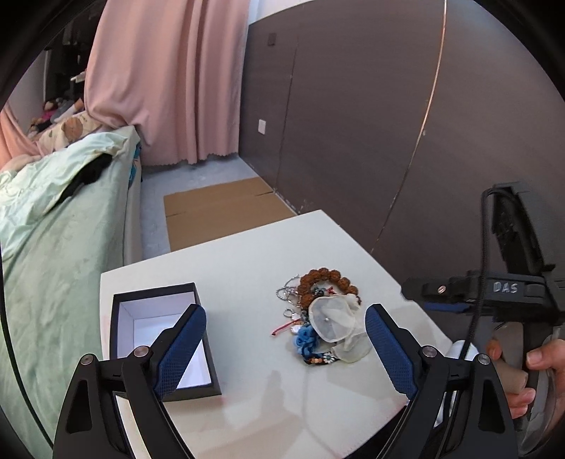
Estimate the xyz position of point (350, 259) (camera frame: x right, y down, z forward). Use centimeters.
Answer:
(11.2, 2.3, 35.7)

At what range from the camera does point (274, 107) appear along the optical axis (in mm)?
1087

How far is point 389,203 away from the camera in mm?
671

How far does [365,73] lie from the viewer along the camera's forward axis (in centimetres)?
54.8

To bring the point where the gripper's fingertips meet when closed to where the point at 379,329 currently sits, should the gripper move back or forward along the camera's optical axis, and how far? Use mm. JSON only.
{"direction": "back", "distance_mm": 40}

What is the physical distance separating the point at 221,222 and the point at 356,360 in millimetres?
991

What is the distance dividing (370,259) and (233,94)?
5.134 ft

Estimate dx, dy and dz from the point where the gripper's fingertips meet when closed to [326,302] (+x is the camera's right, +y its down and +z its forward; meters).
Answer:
(0.051, 0.033, 0.119)

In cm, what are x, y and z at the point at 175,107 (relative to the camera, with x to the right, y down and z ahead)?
(-75.7, -96.5, 114.9)

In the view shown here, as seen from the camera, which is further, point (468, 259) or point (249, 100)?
point (249, 100)

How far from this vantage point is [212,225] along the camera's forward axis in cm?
106.8

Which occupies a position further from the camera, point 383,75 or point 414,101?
point 383,75

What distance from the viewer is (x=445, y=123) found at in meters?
0.40

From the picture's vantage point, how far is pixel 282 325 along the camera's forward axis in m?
0.26

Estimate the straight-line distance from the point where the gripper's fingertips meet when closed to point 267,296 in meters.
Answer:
0.17

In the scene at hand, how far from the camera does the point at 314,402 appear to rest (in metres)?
0.19

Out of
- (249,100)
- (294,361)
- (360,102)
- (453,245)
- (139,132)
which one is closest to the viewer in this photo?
(294,361)

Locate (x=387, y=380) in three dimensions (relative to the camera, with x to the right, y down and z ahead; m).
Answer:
(0.128, 0.168, 0.209)

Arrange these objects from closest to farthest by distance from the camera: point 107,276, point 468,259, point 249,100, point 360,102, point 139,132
1. point 107,276
2. point 468,259
3. point 360,102
4. point 139,132
5. point 249,100

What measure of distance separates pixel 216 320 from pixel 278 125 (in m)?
1.16

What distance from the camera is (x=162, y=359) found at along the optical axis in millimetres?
63

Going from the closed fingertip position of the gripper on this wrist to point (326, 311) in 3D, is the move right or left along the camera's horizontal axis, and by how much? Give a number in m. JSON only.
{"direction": "right", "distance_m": 0.049}

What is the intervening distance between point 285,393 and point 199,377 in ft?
0.32

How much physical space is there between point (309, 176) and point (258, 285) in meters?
0.82

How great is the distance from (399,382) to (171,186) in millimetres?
1577

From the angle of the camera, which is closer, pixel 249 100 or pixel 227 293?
pixel 227 293

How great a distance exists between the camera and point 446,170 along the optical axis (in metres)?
0.45
